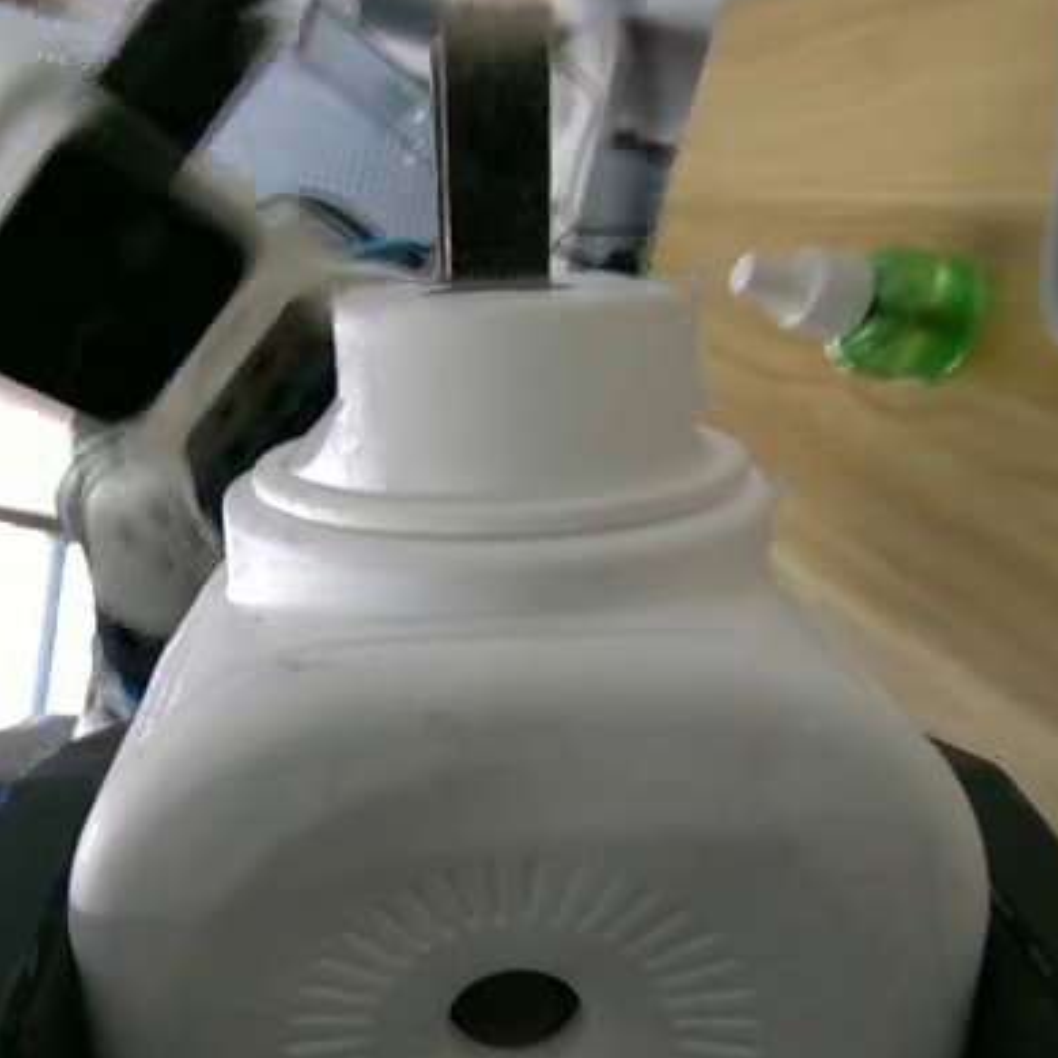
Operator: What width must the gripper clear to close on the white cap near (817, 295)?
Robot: About 25 mm.
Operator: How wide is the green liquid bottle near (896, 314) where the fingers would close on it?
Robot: About 39 mm.
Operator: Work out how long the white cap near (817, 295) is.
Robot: About 46 mm.
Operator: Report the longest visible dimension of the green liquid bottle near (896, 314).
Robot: About 74 mm.
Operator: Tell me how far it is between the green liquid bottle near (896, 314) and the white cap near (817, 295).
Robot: About 28 mm.
